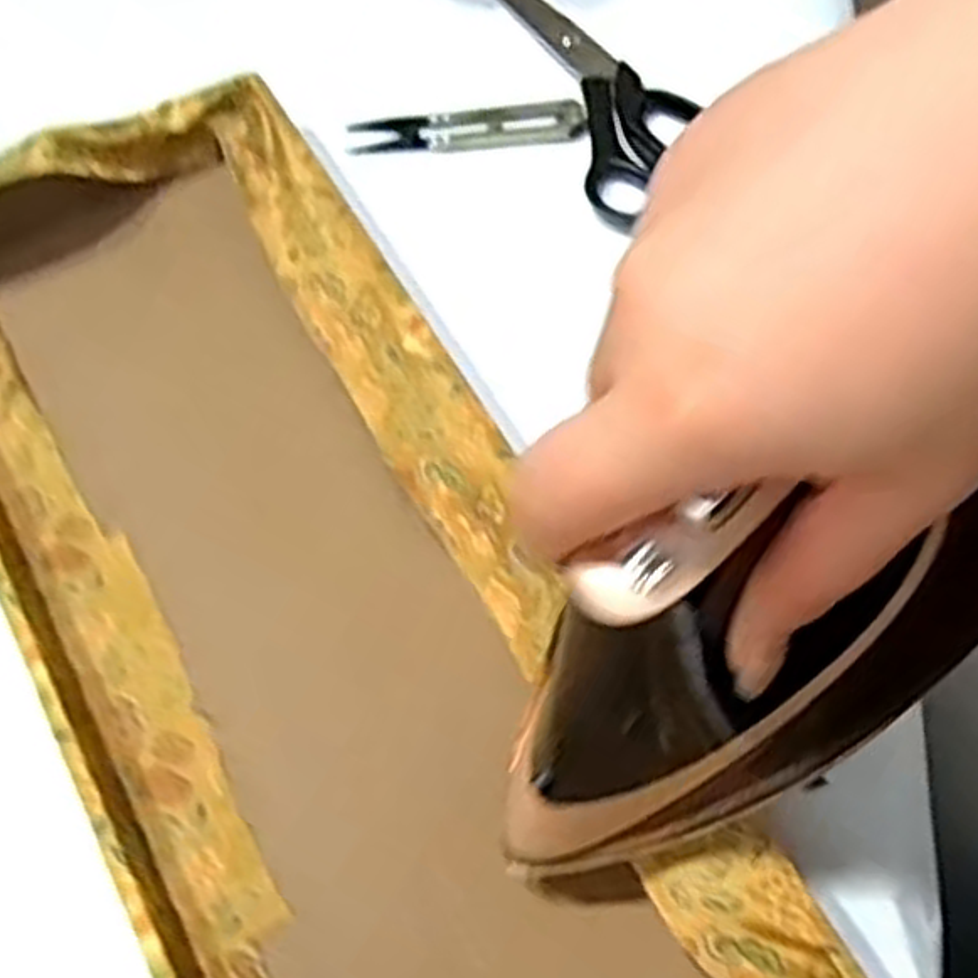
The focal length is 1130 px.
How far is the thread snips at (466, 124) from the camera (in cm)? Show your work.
Edges: (347, 144), (586, 119)
True size ≈ 10.5 cm
Size in pixels = √((586 − 347)² + (144 − 119)²) = 240 px
Depth = focal length × true size / size in pixels = 1130 × 10.5 / 240 = 49.4 cm
